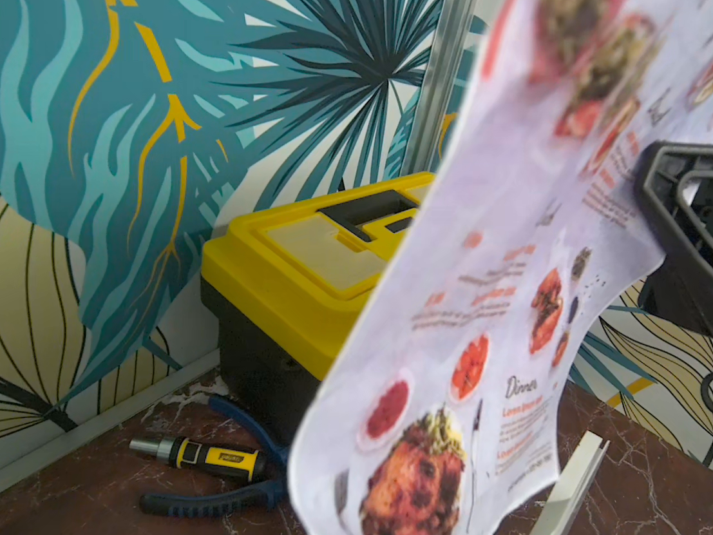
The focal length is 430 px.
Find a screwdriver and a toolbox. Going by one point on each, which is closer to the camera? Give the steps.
Screwdriver: at (229, 462), depth ≈ 37.7 cm
Toolbox: at (294, 269), depth ≈ 34.2 cm
Compare the depths: 34.2 < 37.7
Closer to the camera: toolbox
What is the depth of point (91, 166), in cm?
32.1
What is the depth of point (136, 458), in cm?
38.5
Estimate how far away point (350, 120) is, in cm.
54.7
